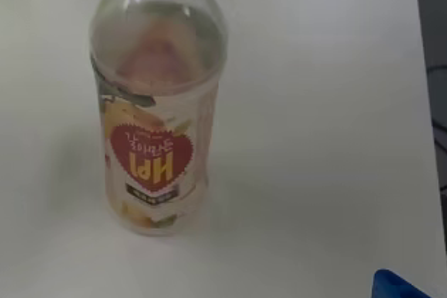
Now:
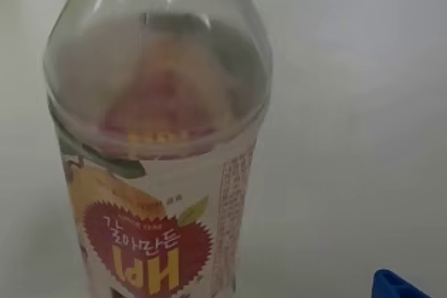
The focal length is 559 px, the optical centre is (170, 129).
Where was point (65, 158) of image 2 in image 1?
[102, 96]
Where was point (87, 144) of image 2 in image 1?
[119, 86]
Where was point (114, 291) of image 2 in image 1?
[128, 186]
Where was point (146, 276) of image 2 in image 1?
[152, 170]
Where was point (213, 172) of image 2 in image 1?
[193, 101]
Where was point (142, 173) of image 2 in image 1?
[153, 103]
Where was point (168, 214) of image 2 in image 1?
[167, 129]
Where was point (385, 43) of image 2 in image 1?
[321, 2]
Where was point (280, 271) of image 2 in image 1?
[239, 175]
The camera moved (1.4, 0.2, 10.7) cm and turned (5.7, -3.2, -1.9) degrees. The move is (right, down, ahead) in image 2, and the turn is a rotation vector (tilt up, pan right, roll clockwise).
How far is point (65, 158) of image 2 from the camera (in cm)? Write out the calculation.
Match in image 1: (102, 96)
Lens distortion: small
Corrected for the turn = (102, 96) rotated by (-5.7, 3.2, 1.9) degrees = (134, 150)
Parallax in x = 134 − 65 = 69 px
Pixels from centre = 134 − 170 = -36 px
Depth = (focal length × move right − pixels from centre × move ahead) ÷ parallax = (559 × 1.4 − (-36) × 10.7) ÷ 69 = (782.6 − (-385.2)) ÷ 69 = 1167.8 ÷ 69 = 16.9 cm
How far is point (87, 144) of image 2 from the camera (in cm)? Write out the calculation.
Match in image 1: (119, 86)
Lens distortion: small
Corrected for the turn = (119, 86) rotated by (-5.7, 3.2, 1.9) degrees = (151, 141)
Parallax in x = 151 − 87 = 64 px
Pixels from centre = 151 − 170 = -19 px
Depth = (focal length × move right − pixels from centre × move ahead) ÷ parallax = (559 × 1.4 − (-19) × 10.7) ÷ 64 = (782.6 − (-203.3)) ÷ 64 = 985.9 ÷ 64 = 15.4 cm
